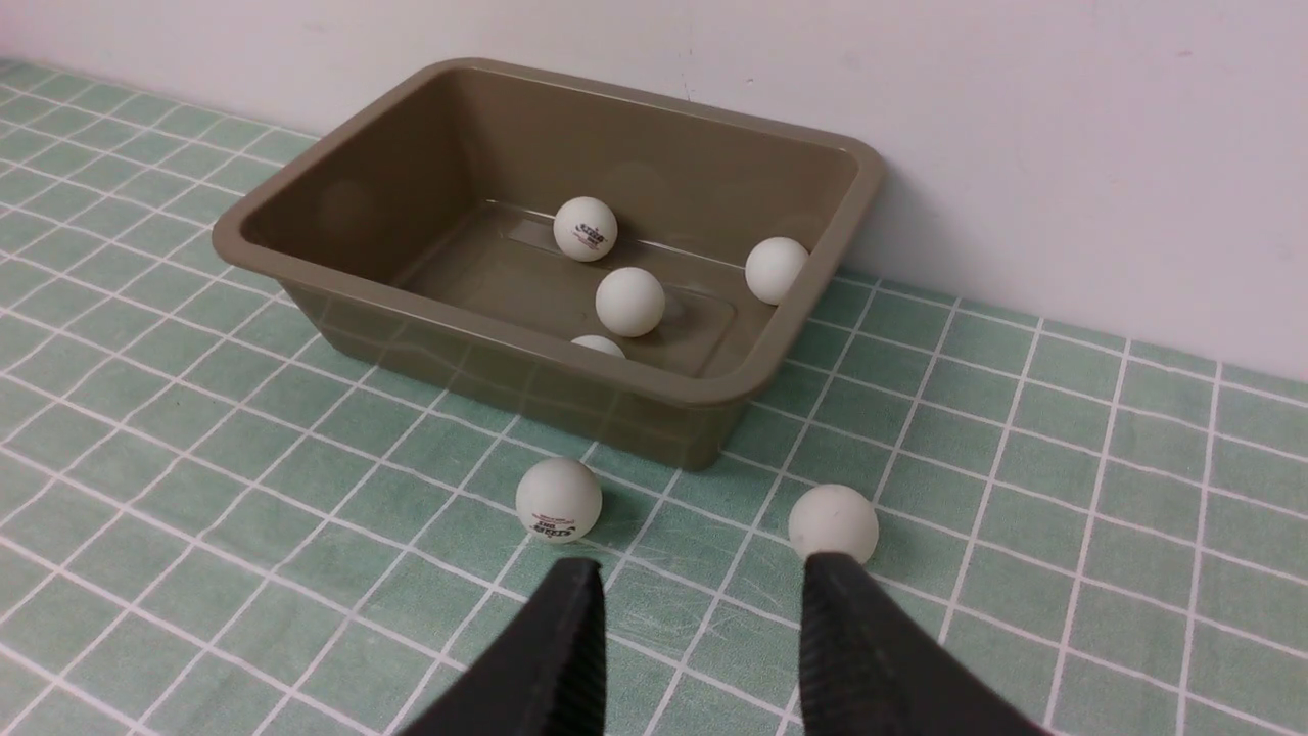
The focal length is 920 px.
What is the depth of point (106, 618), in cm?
42.1
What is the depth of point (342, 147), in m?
0.537
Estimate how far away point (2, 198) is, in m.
0.667
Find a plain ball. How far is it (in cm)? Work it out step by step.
Position in the image: (833, 514)
Endpoints: (788, 519), (878, 526)
Size in pixels = √((878 − 788)² + (526 − 519)²) = 90 px
Real size ≈ 4.0 cm
Distance from the camera = focal length × real size / size in pixels = 920 × 4.0 / 90 = 40.9 cm
